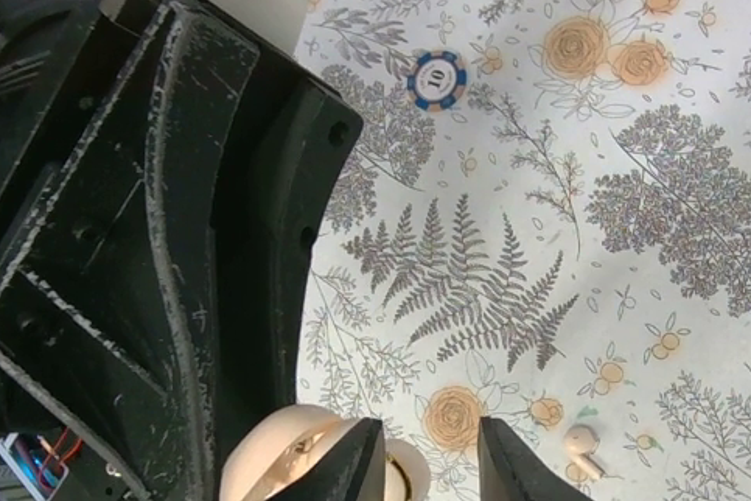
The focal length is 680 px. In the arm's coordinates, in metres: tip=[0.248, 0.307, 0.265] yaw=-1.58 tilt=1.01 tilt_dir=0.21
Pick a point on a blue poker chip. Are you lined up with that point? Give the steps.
Blue poker chip: pixel (437, 78)
Going straight down, the gripper lands at: (582, 416)
Error right in the image ~ -0.086 m
Error up in the image ~ 0.218 m
Image right, in the arm's axes = (cos(yaw), sin(yaw)) = (cos(-1.58), sin(-1.58)) = (-0.009, -1.000)
Image up, in the arm's axes = (-sin(yaw), cos(yaw)) = (1.000, -0.009)
Move = error right * image right + error up * image up = -0.086 * (-0.009, -1.000) + 0.218 * (1.000, -0.009) = (0.219, 0.084) m
Target = tip + move = (0.248, 0.307) + (0.219, 0.084) = (0.467, 0.391) m
Distance to move = sqrt(0.219**2 + 0.084**2) = 0.235 m
Lined up (within 0.02 m)? 0.235 >= 0.02, so no
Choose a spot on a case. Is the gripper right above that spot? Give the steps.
Case: pixel (274, 451)
Going straight down, the gripper lands at: (582, 416)
Error right in the image ~ -0.035 m
Error up in the image ~ -0.005 m
Image right, in the arm's axes = (cos(yaw), sin(yaw)) = (cos(-1.58), sin(-1.58)) = (-0.009, -1.000)
Image up, in the arm's axes = (-sin(yaw), cos(yaw)) = (1.000, -0.009)
Move = error right * image right + error up * image up = -0.035 * (-0.009, -1.000) + (-0.005) * (1.000, -0.009) = (-0.005, 0.035) m
Target = tip + move = (0.248, 0.307) + (-0.005, 0.035) = (0.243, 0.342) m
Distance to move = sqrt((-0.005)**2 + 0.035**2) = 0.035 m
Lined up (within 0.02 m)? 0.035 >= 0.02, so no
